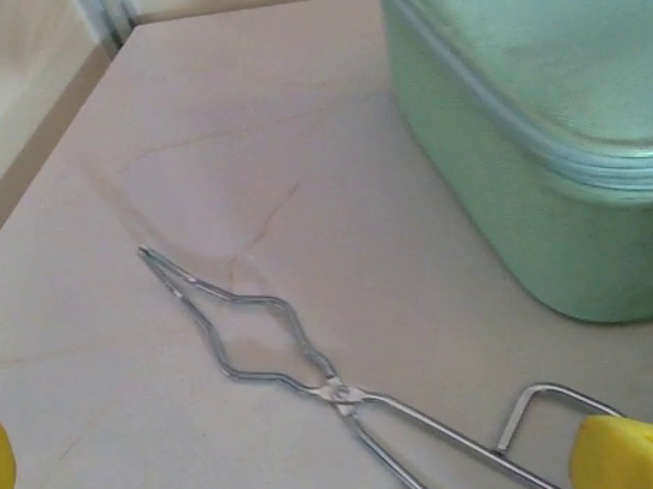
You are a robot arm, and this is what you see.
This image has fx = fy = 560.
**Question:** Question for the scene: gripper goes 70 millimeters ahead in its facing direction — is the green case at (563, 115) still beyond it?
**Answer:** yes

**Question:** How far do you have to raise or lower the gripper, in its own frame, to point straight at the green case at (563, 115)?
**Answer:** up: 28 millimeters

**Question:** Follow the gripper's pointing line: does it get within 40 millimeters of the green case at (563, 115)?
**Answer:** no

